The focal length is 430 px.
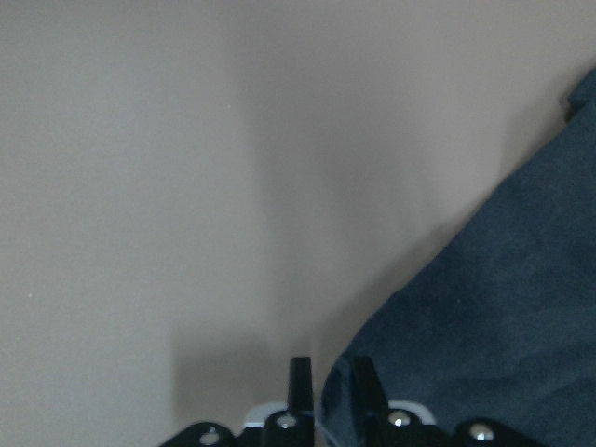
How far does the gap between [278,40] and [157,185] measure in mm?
98

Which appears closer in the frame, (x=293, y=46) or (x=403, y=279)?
(x=403, y=279)

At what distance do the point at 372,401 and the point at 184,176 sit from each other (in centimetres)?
12.6

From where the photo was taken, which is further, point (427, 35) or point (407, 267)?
point (427, 35)

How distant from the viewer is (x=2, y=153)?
189 mm

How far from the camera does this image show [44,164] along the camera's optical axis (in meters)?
0.190

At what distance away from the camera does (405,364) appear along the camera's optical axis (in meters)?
0.179

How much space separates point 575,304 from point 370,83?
142mm

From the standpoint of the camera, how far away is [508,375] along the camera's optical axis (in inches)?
7.16

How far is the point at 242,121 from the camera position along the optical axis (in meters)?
0.207

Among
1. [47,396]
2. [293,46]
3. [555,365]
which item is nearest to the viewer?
[47,396]

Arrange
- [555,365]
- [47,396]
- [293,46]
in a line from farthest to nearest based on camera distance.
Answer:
[293,46]
[555,365]
[47,396]

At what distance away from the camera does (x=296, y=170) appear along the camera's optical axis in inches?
8.02

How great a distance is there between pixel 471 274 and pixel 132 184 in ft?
0.512

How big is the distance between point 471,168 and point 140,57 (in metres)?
0.171

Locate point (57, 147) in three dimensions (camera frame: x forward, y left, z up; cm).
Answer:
(19.2, 10.7, 3.5)

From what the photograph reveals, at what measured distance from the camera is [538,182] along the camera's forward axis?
0.207 m

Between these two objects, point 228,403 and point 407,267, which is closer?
point 228,403

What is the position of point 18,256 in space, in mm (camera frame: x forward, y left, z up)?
(176, 114, -12)

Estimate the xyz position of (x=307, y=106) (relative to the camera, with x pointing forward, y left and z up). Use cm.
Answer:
(21.4, -0.5, 5.9)

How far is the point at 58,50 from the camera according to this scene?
0.672 feet

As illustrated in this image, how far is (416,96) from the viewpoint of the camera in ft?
0.733

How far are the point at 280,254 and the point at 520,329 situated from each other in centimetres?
10.8
